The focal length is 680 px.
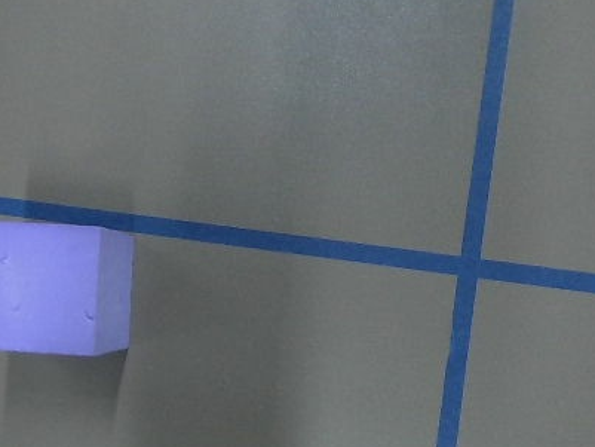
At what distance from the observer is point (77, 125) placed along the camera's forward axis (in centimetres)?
40.9

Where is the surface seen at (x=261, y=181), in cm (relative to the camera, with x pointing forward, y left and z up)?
(40.2, 2.1, 2.4)

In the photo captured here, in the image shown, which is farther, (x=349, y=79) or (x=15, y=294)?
(x=349, y=79)

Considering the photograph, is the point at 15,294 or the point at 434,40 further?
the point at 434,40

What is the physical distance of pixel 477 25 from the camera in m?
0.41

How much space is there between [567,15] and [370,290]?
191mm

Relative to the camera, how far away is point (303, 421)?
1.261 feet

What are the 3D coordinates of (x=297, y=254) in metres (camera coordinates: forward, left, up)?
(0.396, 0.000, -0.018)

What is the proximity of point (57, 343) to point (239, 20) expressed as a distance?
0.22m

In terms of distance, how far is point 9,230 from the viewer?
0.33 meters

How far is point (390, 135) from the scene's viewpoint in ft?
1.32

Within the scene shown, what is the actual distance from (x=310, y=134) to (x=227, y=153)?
0.163 feet

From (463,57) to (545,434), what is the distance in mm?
216

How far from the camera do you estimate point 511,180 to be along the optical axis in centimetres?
39.9

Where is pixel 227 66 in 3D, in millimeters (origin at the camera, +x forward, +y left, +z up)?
(411, 42, 93)

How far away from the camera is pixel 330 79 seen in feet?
1.34

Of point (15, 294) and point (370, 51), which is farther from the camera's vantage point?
point (370, 51)

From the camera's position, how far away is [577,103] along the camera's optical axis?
0.40 meters

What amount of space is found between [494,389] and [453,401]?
23 mm

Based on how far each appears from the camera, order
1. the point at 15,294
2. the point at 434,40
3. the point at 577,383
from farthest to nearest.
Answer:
1. the point at 434,40
2. the point at 577,383
3. the point at 15,294

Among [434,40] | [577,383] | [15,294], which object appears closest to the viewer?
[15,294]

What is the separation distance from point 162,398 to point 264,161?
0.15m

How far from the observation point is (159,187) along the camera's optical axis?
40.2 centimetres
